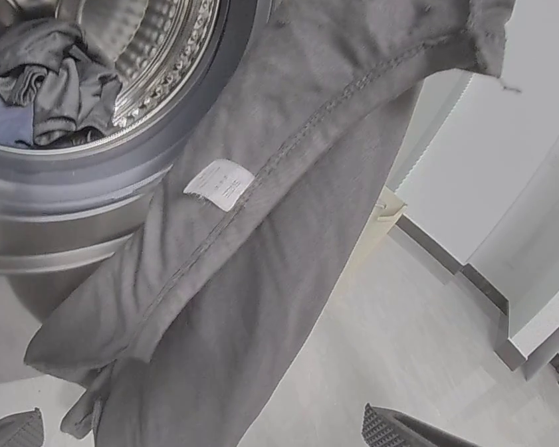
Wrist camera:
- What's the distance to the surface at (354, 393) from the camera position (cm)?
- 75.4 cm
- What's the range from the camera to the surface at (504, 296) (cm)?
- 226.2 cm
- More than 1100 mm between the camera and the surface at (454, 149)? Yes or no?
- Yes
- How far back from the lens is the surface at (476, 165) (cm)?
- 222.1 cm
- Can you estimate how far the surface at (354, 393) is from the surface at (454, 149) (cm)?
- 203.5 cm
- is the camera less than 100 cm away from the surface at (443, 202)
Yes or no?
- No
